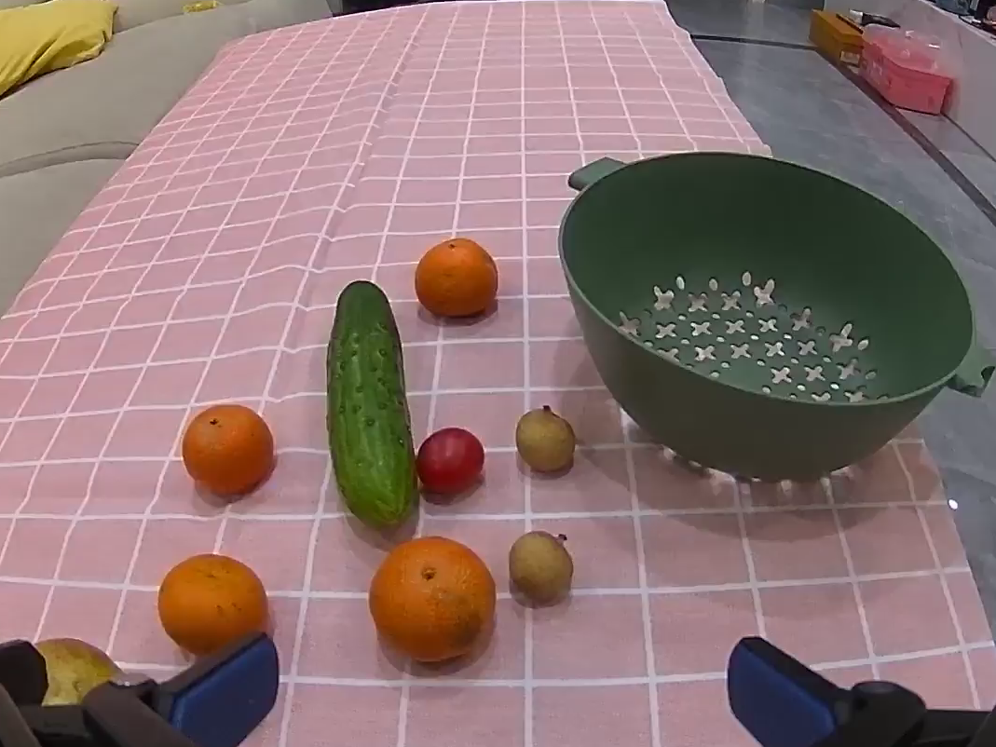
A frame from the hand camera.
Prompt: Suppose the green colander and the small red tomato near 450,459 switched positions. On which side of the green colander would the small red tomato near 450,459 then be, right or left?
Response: Right

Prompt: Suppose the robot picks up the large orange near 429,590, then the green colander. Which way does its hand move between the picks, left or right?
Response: Right

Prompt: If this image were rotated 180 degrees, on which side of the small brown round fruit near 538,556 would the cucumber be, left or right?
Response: Right

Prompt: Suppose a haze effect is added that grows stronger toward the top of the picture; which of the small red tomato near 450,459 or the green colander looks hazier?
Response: The green colander

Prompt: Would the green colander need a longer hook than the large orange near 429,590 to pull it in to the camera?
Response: Yes

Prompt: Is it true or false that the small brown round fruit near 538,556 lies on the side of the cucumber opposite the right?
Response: False

